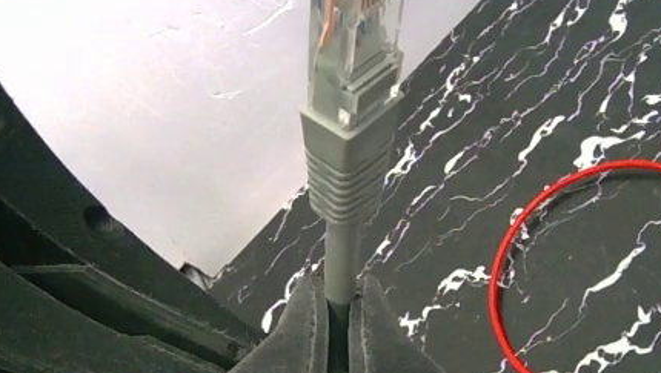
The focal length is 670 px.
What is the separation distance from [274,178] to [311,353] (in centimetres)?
66.6

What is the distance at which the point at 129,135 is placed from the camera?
0.683 m

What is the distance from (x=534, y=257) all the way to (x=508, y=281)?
0.027 meters

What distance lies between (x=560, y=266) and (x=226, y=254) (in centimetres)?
39.9

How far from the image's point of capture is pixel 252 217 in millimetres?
758

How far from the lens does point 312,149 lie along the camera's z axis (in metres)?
0.102

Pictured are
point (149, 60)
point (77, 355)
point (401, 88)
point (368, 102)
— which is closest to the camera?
point (368, 102)

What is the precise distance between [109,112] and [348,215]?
0.604 m

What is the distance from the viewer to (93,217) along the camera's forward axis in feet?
0.512

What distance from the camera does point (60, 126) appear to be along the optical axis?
25.68 inches

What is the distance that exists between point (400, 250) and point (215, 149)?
0.250 meters

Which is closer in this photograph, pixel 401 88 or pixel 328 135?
pixel 328 135

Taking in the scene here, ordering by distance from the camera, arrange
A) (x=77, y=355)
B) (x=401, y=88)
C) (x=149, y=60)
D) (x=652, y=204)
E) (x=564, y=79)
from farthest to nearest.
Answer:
1. (x=401, y=88)
2. (x=149, y=60)
3. (x=564, y=79)
4. (x=652, y=204)
5. (x=77, y=355)

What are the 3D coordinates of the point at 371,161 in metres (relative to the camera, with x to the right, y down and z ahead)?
(0.006, -0.004, 0.104)

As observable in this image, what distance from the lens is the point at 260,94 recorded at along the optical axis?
28.26 inches

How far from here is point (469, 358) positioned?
0.485 meters

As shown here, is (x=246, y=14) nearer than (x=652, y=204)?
No

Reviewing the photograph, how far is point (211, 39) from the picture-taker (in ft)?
2.199

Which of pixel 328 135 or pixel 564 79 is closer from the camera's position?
pixel 328 135

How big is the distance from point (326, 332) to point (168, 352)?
5.0 cm

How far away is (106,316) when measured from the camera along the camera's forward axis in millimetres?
149

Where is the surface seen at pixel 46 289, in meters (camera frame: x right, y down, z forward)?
(-0.061, 0.022, 0.144)

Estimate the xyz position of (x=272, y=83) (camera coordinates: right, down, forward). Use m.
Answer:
(-0.061, -0.109, 0.717)
